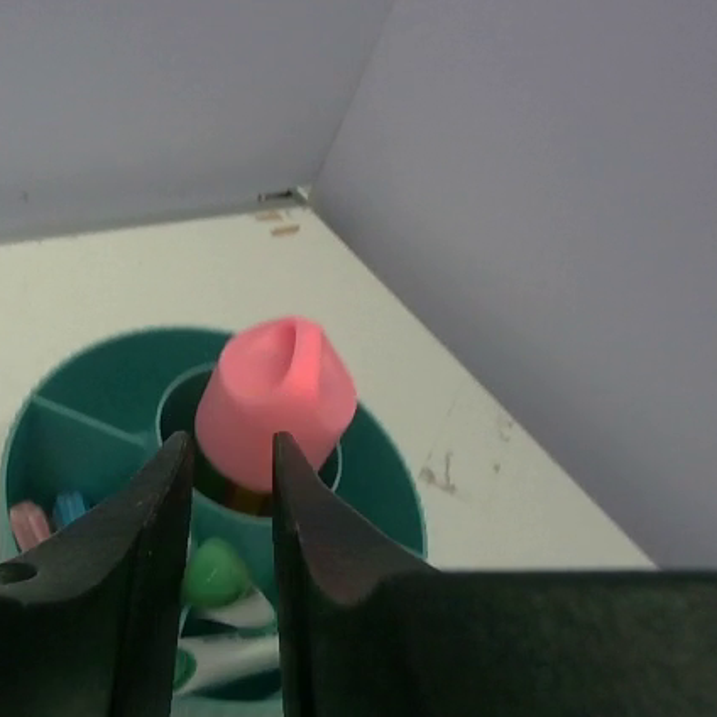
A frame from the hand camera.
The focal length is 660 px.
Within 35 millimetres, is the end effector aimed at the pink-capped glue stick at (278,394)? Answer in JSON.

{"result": true}

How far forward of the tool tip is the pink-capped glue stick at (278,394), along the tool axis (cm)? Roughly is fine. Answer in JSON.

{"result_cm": 3}

